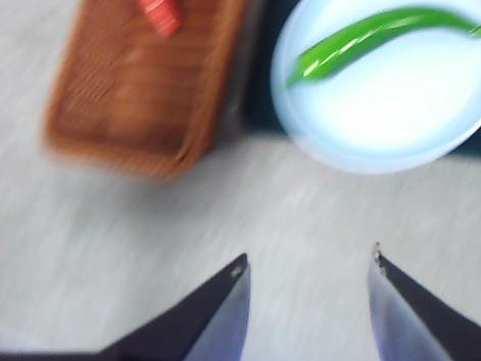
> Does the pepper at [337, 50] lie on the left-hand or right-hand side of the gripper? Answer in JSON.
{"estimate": "right"}
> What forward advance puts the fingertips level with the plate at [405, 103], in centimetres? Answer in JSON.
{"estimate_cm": 28.2}
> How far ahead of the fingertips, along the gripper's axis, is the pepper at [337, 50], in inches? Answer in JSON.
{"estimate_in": 11.8}
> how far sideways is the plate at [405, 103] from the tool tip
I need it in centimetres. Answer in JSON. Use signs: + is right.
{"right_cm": 8.1}
